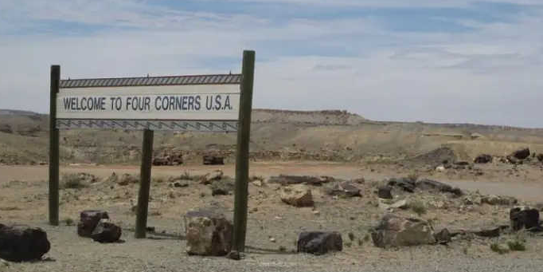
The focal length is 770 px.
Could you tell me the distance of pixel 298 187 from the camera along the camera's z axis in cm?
1971

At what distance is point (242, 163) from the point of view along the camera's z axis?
11.7 metres

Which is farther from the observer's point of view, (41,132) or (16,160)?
(41,132)

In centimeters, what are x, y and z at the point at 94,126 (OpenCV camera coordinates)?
(-340, -18, 1484)

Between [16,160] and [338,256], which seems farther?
[16,160]

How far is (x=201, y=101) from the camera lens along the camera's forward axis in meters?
12.5

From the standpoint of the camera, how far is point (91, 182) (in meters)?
25.8

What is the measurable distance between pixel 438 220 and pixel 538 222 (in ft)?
9.96

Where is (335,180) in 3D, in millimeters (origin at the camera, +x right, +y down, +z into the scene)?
(2031, 1413, 24363)

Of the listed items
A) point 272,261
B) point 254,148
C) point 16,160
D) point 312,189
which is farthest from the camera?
point 254,148

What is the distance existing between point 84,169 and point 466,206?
22.7m

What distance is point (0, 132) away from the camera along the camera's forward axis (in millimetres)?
55517

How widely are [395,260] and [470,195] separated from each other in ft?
37.6

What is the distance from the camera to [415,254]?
1178 cm

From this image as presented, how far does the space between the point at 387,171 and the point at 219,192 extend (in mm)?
16837

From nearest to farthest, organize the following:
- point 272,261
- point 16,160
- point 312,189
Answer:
point 272,261 < point 312,189 < point 16,160

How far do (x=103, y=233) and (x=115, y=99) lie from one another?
265 centimetres

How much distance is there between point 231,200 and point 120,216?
338cm

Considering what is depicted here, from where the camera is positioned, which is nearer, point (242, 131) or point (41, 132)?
point (242, 131)

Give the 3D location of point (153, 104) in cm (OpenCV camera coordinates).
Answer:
(-206, -54, 1344)

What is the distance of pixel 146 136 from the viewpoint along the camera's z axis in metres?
14.0

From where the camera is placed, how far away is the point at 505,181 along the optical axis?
3101cm

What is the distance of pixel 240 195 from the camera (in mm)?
11764
